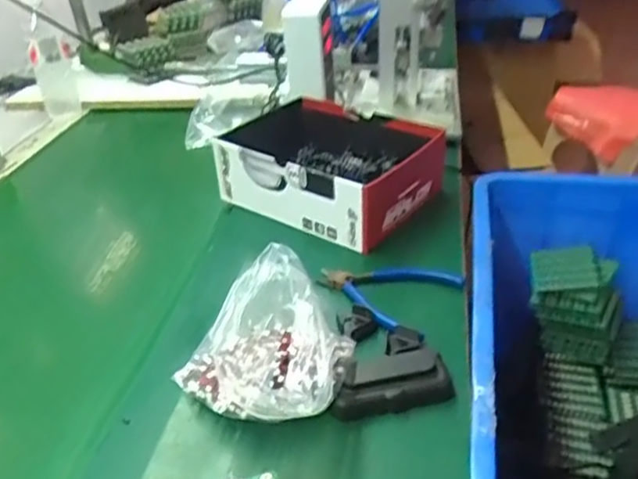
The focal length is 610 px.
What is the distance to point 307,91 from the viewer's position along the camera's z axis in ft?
3.062

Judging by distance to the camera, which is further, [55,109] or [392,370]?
[55,109]

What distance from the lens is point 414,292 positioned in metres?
0.675

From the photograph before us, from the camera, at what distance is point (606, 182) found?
0.859m

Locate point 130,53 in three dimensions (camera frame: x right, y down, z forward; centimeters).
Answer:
(-39.0, -38.5, 126.9)

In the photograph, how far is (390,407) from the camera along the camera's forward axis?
0.512m

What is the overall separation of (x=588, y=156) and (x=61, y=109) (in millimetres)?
1541

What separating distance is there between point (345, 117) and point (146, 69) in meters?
0.572

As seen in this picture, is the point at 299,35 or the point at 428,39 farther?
the point at 428,39

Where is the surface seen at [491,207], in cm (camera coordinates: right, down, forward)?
(24.8, -4.7, 87.8)

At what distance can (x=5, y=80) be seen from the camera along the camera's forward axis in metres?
1.365

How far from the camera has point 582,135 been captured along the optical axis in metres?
1.802

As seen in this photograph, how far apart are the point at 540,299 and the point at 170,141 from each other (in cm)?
83.8

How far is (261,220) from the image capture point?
2.639ft

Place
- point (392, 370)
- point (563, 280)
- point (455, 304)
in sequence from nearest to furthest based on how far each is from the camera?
point (392, 370) < point (455, 304) < point (563, 280)

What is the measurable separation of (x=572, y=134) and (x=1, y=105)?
149.2 centimetres

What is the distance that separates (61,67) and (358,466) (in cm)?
94.6

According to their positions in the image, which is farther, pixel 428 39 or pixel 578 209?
pixel 428 39

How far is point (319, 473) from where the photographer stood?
0.491 metres

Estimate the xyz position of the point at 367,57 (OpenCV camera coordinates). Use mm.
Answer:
(102, -381, 1281)

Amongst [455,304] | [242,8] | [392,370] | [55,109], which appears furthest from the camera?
[242,8]

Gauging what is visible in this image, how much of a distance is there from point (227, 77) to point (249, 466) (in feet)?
2.619

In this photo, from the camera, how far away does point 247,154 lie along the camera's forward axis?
75.9 centimetres
